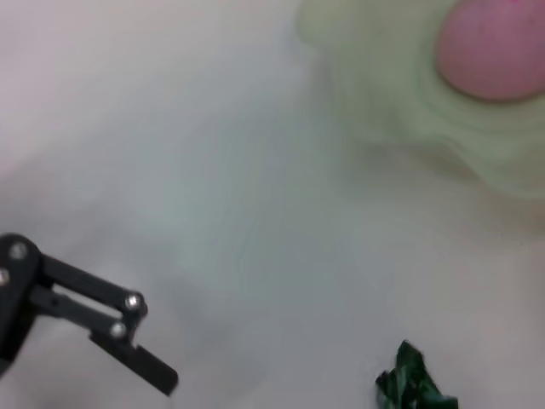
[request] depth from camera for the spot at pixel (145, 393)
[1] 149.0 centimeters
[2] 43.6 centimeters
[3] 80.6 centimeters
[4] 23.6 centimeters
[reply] [4]
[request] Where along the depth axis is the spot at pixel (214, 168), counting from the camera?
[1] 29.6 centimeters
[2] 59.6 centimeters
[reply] [1]
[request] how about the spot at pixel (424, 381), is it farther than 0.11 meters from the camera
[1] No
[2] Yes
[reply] [2]
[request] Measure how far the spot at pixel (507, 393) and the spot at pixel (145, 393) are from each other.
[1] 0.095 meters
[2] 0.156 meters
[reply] [2]
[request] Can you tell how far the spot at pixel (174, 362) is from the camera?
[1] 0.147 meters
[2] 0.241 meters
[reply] [2]
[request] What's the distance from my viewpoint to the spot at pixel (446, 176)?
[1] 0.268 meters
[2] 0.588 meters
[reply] [1]
